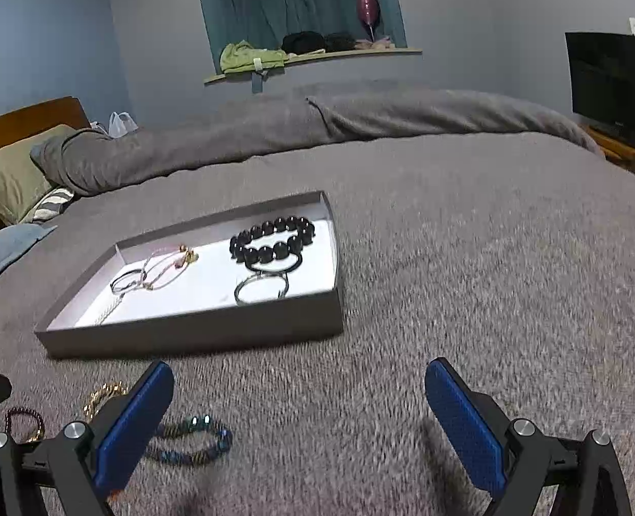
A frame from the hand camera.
Let me know the depth of the spot at pixel x=539, y=381. In cm, please. Digits only.
Answer:
12.7
Which object lies further away from the lens, the spot at pixel x=169, y=327 or the spot at pixel x=269, y=173?
Answer:
spot at pixel x=269, y=173
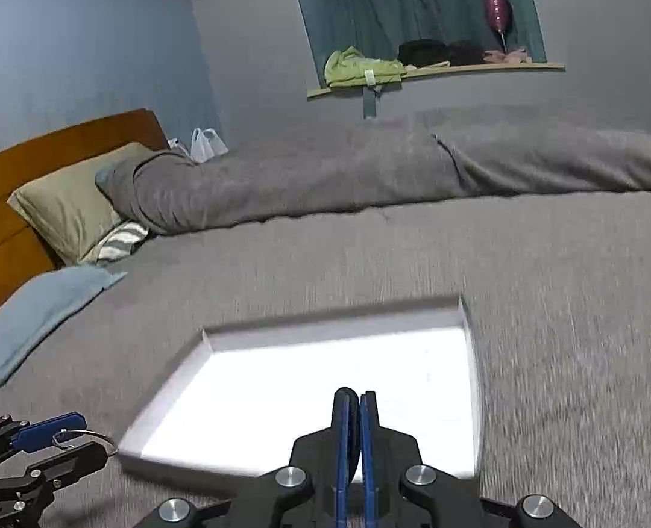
Let me know the depth of the spot at pixel x=102, y=483. In cm, please. Digits only.
Answer:
24.4
Which object lies further away from the lens, the spot at pixel x=283, y=76 or the spot at pixel x=553, y=368?
Answer:
spot at pixel x=283, y=76
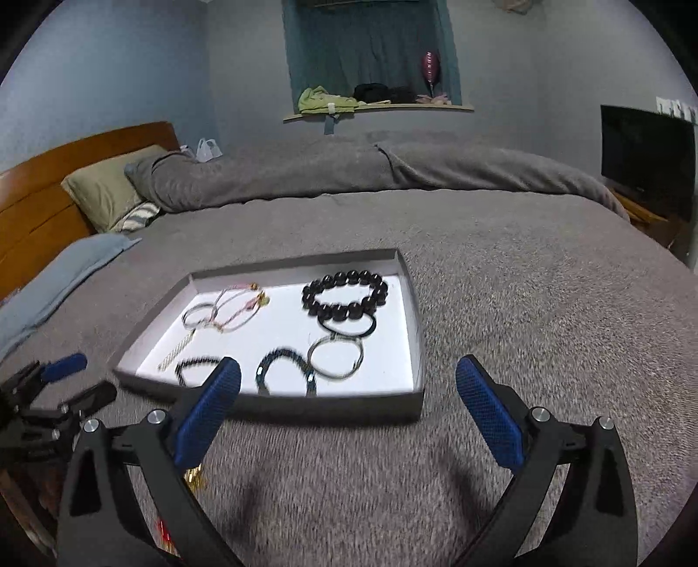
Let me know the depth of the spot at pixel x=185, y=191. In cm, please. Digits only.
Answer:
85.1
Which object lies further away from the lens, the spot at pixel x=478, y=486 or the spot at pixel x=163, y=292?
Answer:
spot at pixel x=163, y=292
